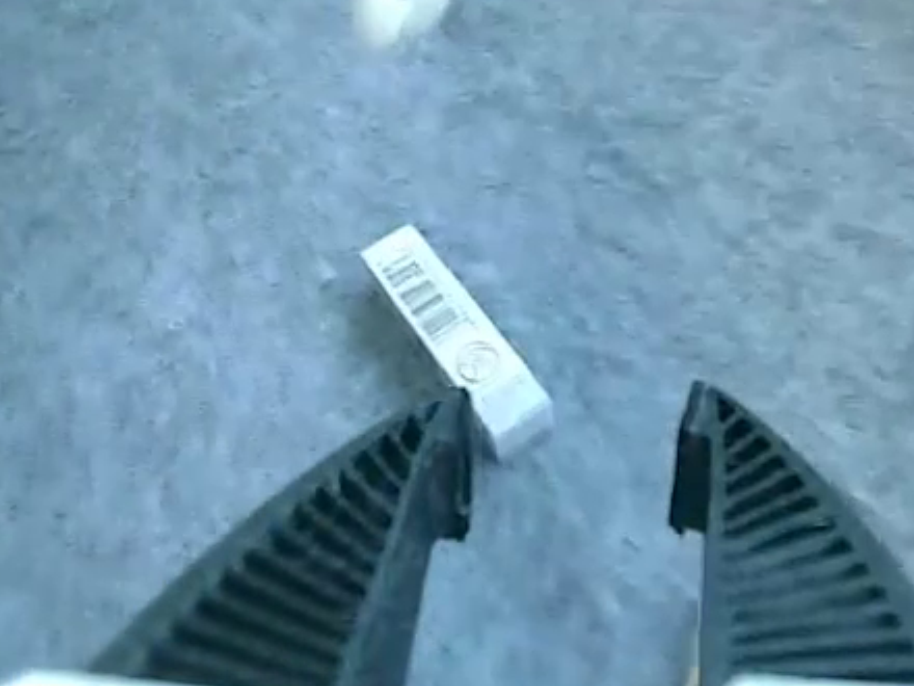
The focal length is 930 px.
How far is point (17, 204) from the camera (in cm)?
26.3
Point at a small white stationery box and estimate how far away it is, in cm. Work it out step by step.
Pixel: (455, 339)
Opposite edges: (390, 234), (533, 441)
Span in pixels = √((533 - 390)² + (441 - 234)²) = 252 px
Physical span ≈ 6.2 cm
Depth = focal length · physical span / span in pixels = 930 · 6.2 / 252 = 22.9 cm
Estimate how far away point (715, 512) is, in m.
0.102
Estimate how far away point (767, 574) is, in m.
0.092
